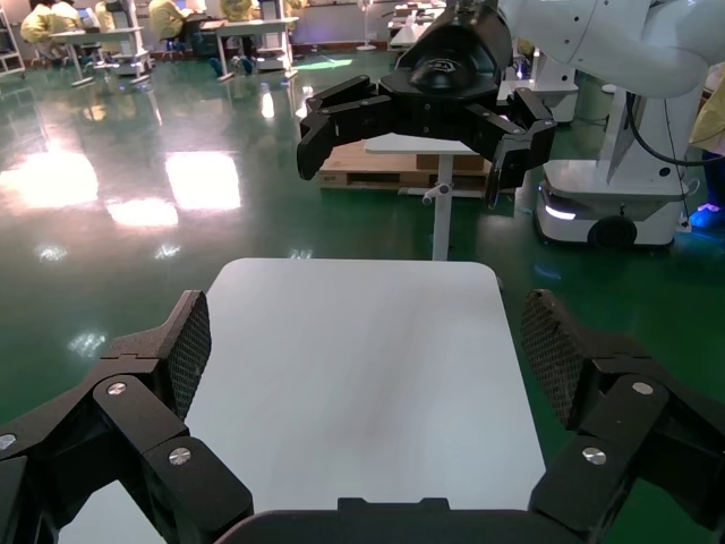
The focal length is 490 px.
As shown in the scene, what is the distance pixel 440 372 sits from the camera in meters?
0.702

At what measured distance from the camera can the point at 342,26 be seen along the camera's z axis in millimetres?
5265

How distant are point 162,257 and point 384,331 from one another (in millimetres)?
1728

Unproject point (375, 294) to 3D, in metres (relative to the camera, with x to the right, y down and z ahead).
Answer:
(0.020, 0.038, 0.855)

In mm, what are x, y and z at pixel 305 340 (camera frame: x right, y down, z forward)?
(-89, 104, 745)

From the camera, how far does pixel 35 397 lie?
1.502 metres

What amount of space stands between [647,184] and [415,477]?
73.51 inches

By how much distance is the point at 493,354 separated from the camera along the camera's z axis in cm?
73.8

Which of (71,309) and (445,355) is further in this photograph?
(71,309)

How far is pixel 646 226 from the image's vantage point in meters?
2.090

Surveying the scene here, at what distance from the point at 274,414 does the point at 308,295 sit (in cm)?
26.6

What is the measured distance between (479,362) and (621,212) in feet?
5.397

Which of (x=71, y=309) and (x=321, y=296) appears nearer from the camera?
(x=321, y=296)

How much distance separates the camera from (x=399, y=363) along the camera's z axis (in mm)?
712

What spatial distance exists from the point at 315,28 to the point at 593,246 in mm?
4251

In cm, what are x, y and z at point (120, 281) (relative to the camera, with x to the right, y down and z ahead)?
(-104.0, 4.1, 203.7)

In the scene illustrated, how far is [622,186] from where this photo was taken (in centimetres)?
200.8

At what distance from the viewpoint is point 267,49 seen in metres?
5.140

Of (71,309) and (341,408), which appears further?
(71,309)

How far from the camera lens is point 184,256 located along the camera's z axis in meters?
2.222

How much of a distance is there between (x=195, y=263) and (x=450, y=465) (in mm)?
1837
